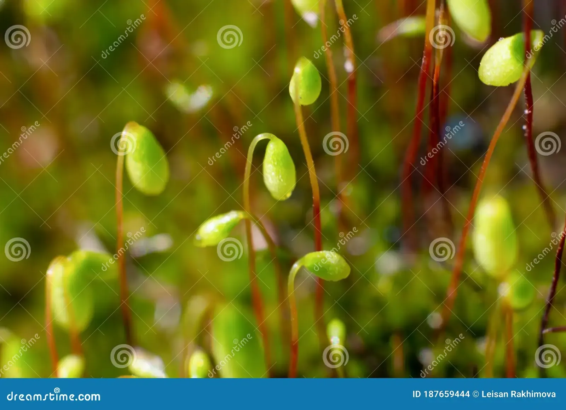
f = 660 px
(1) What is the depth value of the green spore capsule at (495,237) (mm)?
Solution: It's about 24 millimetres away.
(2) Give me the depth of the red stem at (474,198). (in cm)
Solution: I'd estimate 2.6 centimetres.
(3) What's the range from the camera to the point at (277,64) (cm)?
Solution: 2.7 centimetres or so.
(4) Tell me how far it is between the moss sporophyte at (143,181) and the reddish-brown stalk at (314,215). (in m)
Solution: Around 0.007 metres.
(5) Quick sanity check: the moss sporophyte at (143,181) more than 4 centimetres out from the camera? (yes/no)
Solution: no
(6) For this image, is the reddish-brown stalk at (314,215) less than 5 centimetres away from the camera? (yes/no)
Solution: yes
